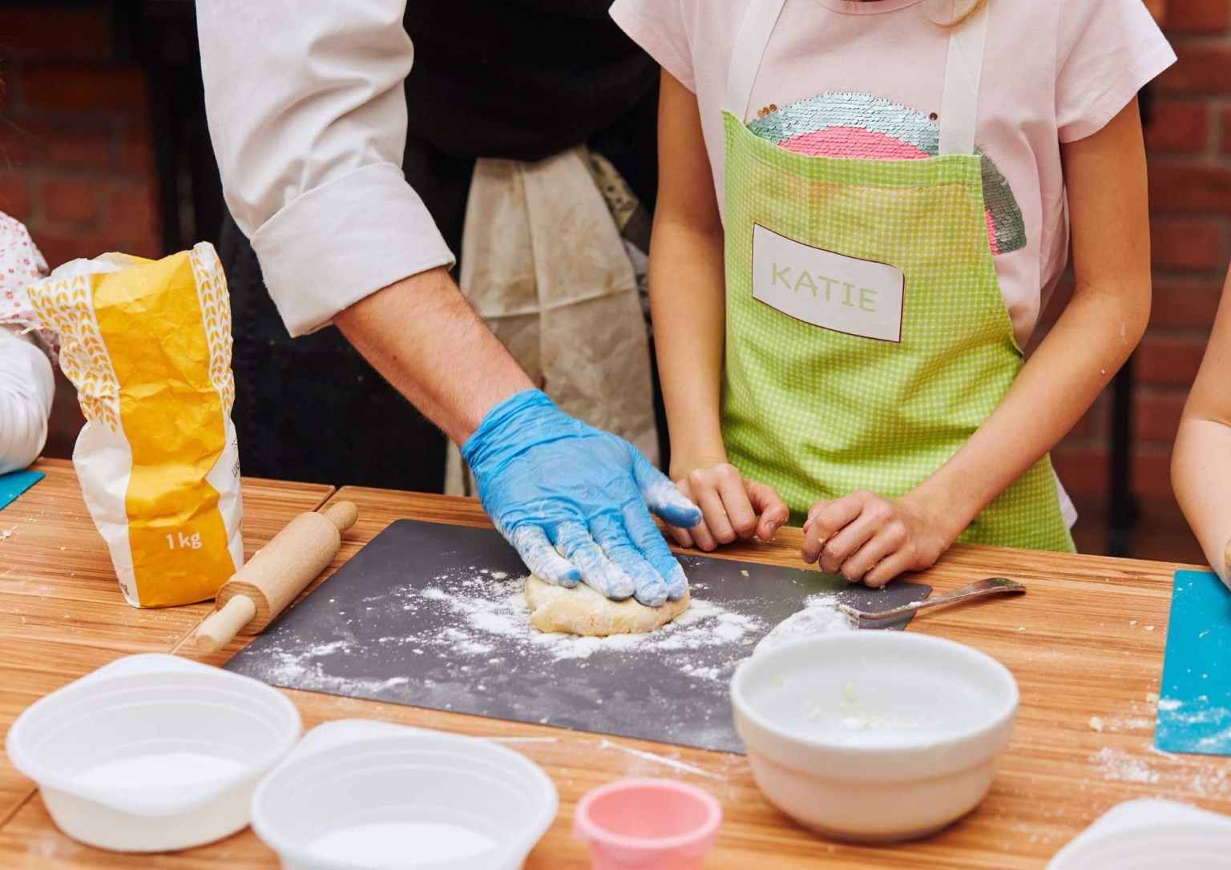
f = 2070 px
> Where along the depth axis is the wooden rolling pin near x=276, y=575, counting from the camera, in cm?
120.9 cm.
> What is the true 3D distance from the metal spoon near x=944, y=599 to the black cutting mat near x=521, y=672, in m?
0.261 m.
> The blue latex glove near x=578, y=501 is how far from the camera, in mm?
1278 mm.
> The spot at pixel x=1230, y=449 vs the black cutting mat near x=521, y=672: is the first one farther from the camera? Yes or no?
Yes.
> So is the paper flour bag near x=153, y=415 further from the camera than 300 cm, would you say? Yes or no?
No.
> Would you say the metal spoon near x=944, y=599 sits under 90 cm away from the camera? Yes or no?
No.
